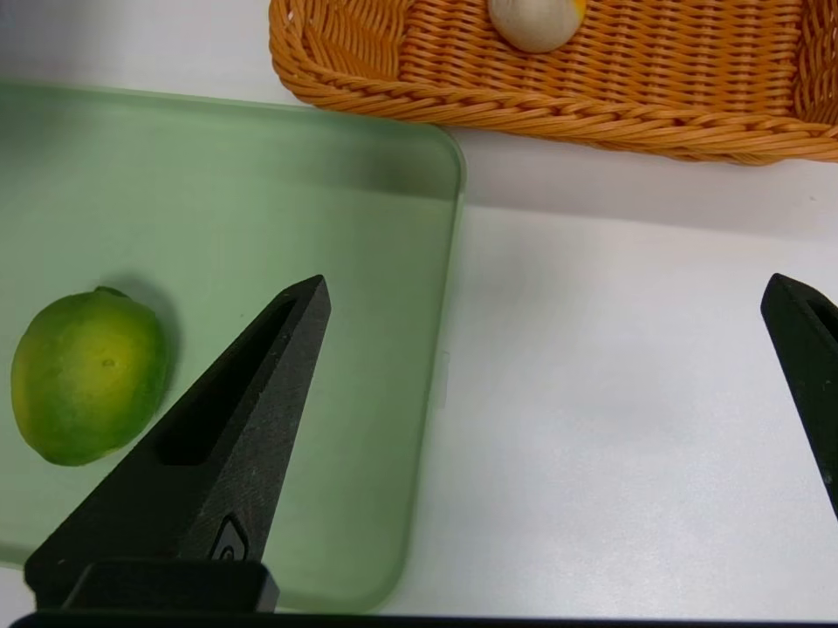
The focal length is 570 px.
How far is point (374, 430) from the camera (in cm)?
30.4
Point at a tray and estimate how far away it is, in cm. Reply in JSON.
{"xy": [421, 261], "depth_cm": 31.9}
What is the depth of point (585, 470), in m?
0.298
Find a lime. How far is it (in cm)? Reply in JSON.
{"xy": [89, 375], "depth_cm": 25.6}
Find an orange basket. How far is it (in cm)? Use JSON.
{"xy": [630, 113], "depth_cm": 23.6}
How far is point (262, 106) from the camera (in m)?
0.334
